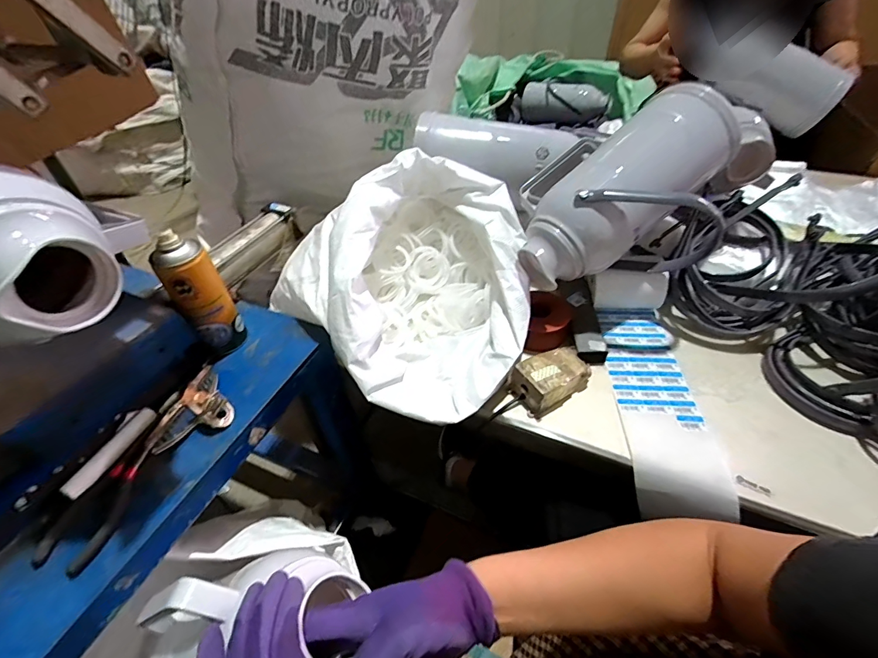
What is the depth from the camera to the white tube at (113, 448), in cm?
49.4
